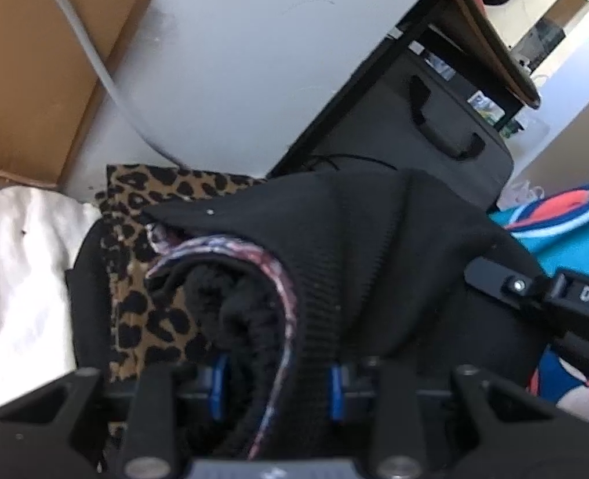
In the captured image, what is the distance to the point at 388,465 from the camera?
6.0 centimetres

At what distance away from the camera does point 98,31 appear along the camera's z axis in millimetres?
253

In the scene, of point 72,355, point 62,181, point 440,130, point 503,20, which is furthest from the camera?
point 503,20

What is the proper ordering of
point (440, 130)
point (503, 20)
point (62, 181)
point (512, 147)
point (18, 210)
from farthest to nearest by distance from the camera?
point (503, 20), point (512, 147), point (440, 130), point (62, 181), point (18, 210)

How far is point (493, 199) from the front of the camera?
739 millimetres

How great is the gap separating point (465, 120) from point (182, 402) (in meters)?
0.694

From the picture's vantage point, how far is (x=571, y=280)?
0.548ft

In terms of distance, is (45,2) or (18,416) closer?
(18,416)

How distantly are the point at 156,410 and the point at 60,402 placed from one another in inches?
0.97

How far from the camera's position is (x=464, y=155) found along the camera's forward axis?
67.0cm

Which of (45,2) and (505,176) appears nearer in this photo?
(45,2)

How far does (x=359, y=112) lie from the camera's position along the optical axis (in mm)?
614

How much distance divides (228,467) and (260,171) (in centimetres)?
40.0

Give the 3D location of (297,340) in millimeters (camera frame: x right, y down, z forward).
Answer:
(1, 25, 102)

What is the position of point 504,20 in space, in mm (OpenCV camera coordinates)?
(1518, -1550, 2477)

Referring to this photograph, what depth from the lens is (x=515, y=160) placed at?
168.3 centimetres

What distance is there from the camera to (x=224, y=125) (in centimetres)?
38.4

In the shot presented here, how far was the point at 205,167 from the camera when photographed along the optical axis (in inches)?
16.14

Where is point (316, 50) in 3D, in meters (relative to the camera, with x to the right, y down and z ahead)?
(0.021, -0.170, 0.355)

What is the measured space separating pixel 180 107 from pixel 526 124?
1.786 metres

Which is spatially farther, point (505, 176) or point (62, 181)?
point (505, 176)

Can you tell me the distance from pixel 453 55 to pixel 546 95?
1317 millimetres

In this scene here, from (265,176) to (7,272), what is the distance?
11.07 inches
